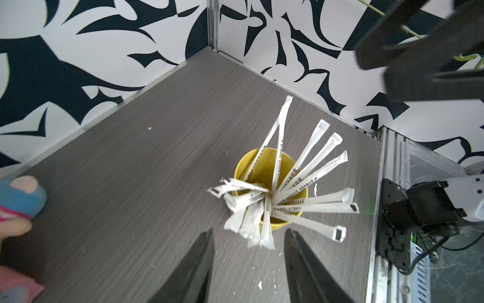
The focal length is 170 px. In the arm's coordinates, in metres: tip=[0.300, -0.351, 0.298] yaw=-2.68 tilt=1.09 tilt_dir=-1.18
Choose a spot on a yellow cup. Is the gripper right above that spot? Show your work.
Yellow cup: at (264, 169)
Spot straight below the gripper: (225, 264)
Error right in the picture ≈ 0.063 m
Error up in the picture ≈ 0.145 m
Picture right, in the arm's axes = (cos(yaw), sin(yaw)) = (cos(-2.68), sin(-2.68)) = (-0.895, -0.445)
Picture up, in the arm's axes = (-sin(yaw), cos(yaw)) = (0.445, -0.895)
Move = error right × picture right + error up × picture up = 0.063 × (-0.895, -0.445) + 0.145 × (0.445, -0.895) = (0.008, -0.158) m
Target = tip + move = (0.300, -0.351) + (0.008, -0.158) = (0.308, -0.509) m
Length of the move = √(0.008² + (-0.158)²) = 0.158 m
Lined up (within 0.02 m)? 0.158 ≥ 0.02, so no
